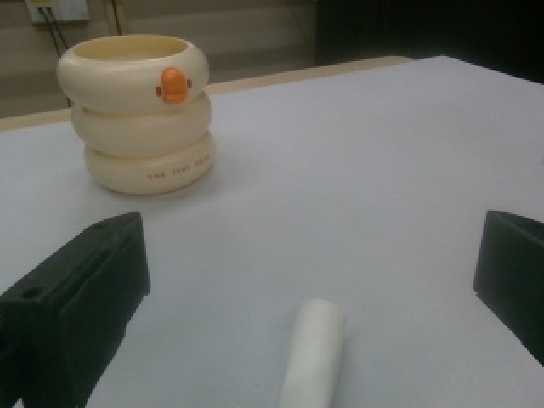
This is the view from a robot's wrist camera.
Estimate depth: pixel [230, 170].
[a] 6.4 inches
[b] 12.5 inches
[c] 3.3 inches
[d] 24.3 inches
b
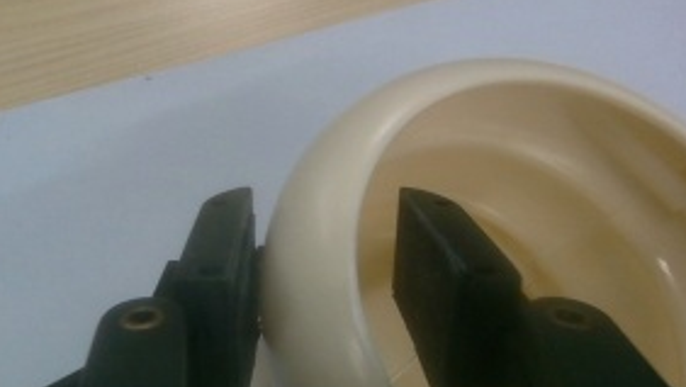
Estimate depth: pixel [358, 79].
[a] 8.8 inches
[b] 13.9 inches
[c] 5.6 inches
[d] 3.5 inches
a
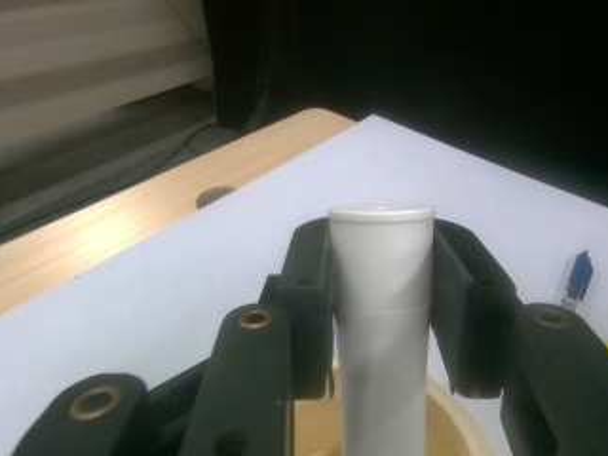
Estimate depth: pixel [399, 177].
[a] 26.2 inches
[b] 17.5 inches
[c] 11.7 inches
b
